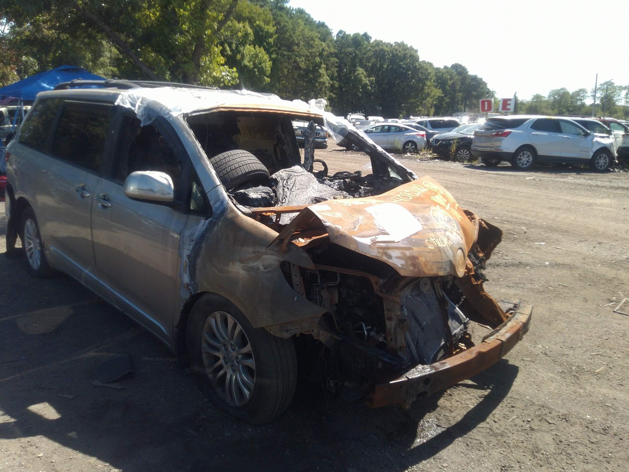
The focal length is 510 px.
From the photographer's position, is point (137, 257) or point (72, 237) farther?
point (72, 237)

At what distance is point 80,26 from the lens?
46.2 ft

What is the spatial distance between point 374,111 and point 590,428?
217 feet

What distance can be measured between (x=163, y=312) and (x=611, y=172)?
1814 cm

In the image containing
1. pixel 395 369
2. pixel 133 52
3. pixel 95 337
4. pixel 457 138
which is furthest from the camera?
pixel 457 138

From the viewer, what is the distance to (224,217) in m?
3.09

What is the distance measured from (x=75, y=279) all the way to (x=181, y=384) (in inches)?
75.7

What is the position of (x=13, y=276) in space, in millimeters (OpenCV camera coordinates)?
(-3349, 451, 5695)

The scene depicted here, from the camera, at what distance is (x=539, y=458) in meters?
2.95

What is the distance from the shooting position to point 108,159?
13.2ft

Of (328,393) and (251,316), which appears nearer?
(251,316)

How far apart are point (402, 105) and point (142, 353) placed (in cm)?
6643

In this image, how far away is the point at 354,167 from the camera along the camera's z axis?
17.2m

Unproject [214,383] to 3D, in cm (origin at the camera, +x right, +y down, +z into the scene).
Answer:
(-64, 94, 328)

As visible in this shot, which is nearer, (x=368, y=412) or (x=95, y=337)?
(x=368, y=412)

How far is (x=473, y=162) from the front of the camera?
20702 millimetres

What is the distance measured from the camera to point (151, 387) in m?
3.58

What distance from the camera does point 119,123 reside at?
157 inches

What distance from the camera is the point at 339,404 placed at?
3.42m

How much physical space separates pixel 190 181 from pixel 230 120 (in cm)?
145

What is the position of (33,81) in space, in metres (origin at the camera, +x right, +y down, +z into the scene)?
(-7.24, -3.96, 13.19)

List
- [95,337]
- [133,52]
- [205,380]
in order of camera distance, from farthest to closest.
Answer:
1. [133,52]
2. [95,337]
3. [205,380]

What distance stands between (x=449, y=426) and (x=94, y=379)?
8.08 feet
